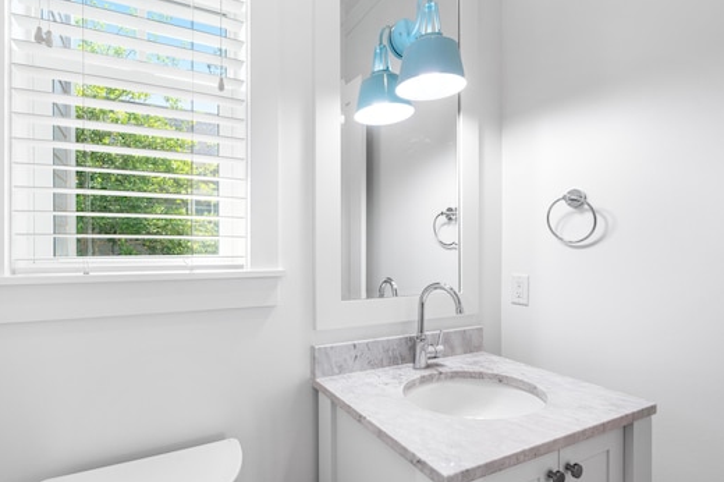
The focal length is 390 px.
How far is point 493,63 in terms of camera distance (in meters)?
1.64

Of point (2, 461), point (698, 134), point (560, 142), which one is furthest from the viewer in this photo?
point (560, 142)

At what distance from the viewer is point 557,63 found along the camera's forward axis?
1.45 metres

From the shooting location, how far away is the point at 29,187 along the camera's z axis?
87 centimetres

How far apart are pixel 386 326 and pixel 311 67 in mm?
880

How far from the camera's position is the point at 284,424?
1.17m

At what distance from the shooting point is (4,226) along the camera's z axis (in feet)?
2.77

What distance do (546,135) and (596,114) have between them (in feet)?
0.57

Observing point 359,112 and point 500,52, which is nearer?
point 359,112

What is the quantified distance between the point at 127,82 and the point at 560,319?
60.8 inches

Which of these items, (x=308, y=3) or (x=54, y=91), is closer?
(x=54, y=91)

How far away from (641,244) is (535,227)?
35cm

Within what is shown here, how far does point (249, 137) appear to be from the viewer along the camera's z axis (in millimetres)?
1128

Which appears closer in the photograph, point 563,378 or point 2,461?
point 2,461

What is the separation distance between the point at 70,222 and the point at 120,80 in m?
0.40

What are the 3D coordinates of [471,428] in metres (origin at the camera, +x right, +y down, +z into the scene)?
(0.24, 0.42, 0.89)

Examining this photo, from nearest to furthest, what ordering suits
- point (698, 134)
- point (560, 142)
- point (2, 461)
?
point (2, 461)
point (698, 134)
point (560, 142)

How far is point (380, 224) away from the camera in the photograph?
1386 millimetres

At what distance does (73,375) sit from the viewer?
91 centimetres

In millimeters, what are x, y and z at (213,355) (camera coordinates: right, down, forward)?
(-419, 323, 1071)

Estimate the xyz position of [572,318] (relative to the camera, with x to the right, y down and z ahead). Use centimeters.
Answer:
(71, 26, 141)

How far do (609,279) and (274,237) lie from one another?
105 cm

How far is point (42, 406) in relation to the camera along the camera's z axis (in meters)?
0.88
